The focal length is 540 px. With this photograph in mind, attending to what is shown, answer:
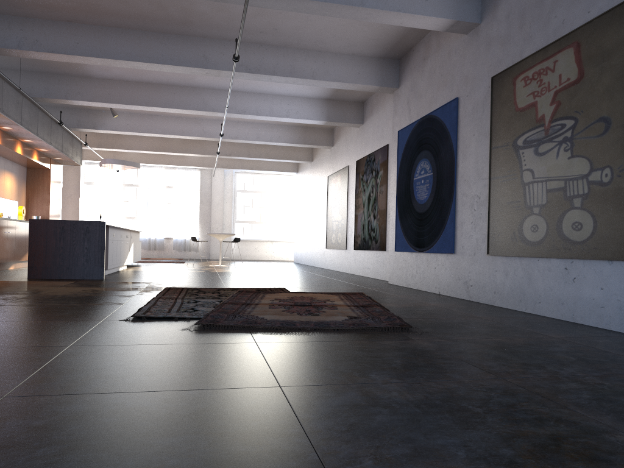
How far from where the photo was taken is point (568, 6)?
201 inches

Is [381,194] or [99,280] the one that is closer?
[99,280]

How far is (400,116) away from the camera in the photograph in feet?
31.0

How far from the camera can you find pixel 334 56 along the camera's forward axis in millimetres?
9258

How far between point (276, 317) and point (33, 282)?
207 inches

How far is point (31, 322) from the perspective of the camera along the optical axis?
4107 mm

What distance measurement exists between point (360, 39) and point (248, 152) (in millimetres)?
9421

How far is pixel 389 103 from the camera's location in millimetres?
10663

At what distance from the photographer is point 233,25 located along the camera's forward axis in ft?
26.9

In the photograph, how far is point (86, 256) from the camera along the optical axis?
885 cm

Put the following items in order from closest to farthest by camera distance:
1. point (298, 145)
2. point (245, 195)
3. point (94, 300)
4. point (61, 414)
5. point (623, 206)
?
point (61, 414) → point (623, 206) → point (94, 300) → point (298, 145) → point (245, 195)

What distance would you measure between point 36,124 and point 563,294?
34.1ft

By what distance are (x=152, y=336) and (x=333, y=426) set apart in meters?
2.10

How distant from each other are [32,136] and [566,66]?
10.2 metres

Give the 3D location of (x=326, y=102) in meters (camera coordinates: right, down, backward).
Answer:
(-0.18, -3.25, -12.19)

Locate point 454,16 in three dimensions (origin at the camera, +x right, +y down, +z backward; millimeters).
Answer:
(1476, -2831, -6653)

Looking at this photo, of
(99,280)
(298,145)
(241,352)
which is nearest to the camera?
(241,352)

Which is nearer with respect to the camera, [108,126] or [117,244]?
[117,244]

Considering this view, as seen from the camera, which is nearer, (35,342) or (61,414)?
(61,414)

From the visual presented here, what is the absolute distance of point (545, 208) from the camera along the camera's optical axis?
5355 millimetres

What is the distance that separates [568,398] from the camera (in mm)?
2325

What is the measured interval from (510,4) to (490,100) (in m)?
1.05

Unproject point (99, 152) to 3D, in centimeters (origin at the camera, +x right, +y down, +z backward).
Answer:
(-835, -332, -1909)
